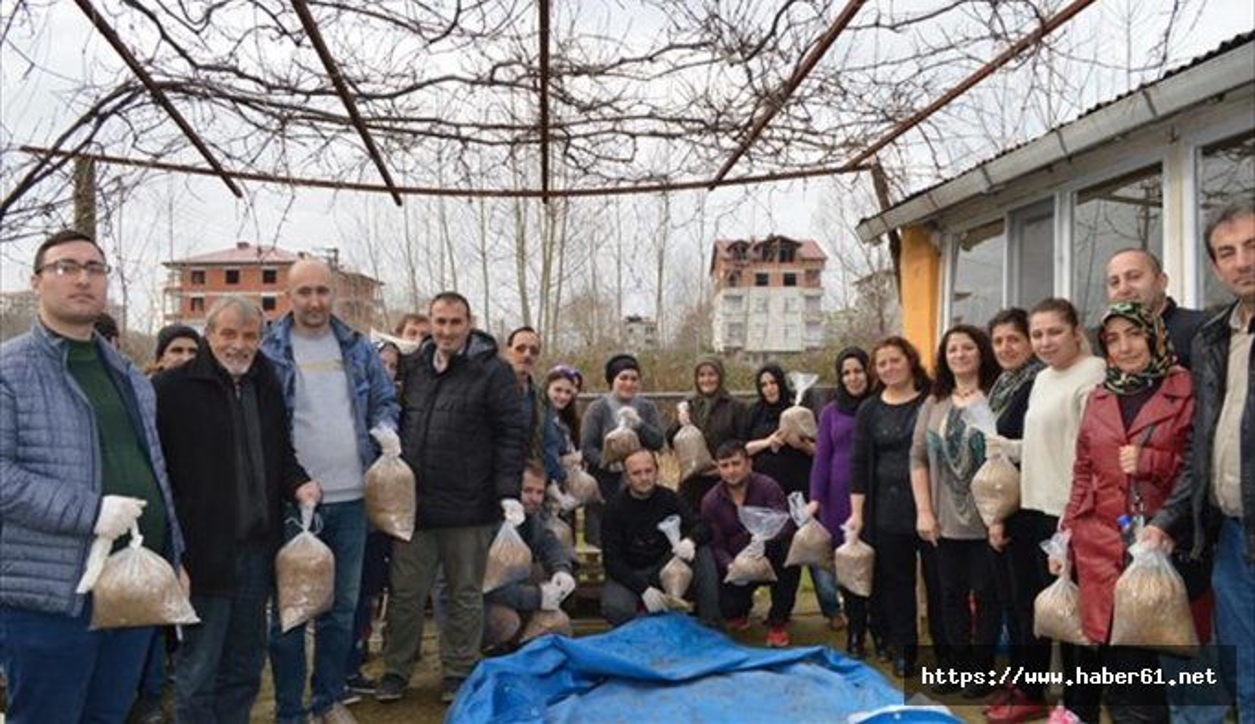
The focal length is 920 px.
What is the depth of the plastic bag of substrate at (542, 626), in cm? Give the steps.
Edge pixels: (518, 640), (572, 631)
True size ≈ 30.0 cm
Size in pixels = √((572 − 518)² + (640 − 631)²) = 55 px
Depth = focal length × true size / size in pixels = 920 × 30.0 / 55 = 501.8 cm
